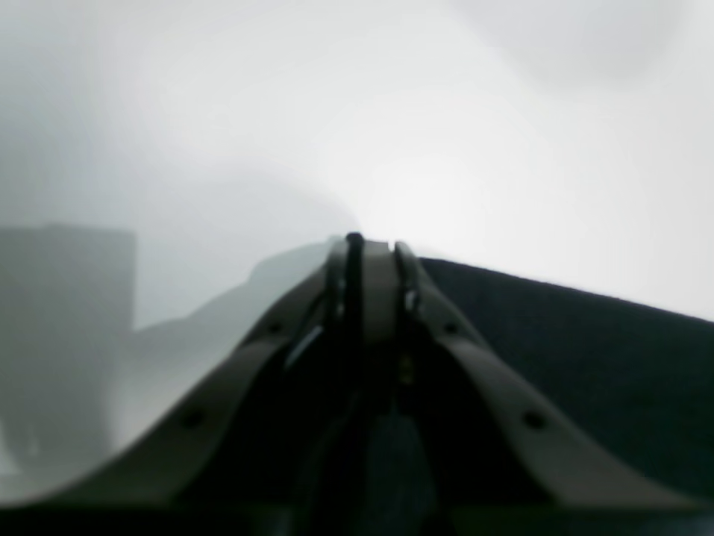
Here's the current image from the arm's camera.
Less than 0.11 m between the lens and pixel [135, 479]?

Yep.

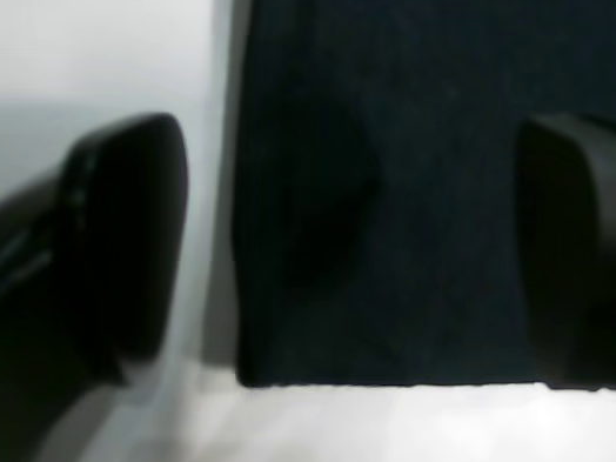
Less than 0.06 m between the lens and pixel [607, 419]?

Nope.

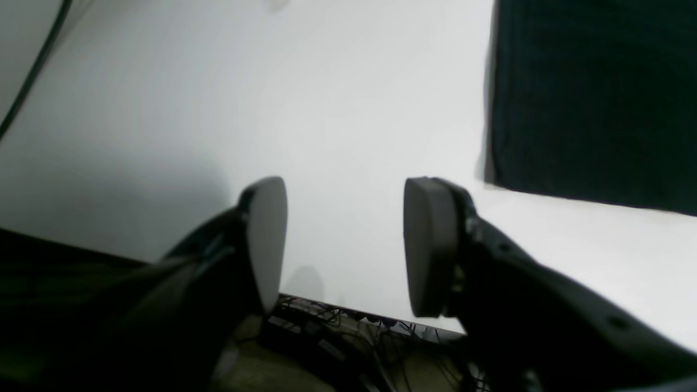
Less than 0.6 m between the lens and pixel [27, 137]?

Yep.

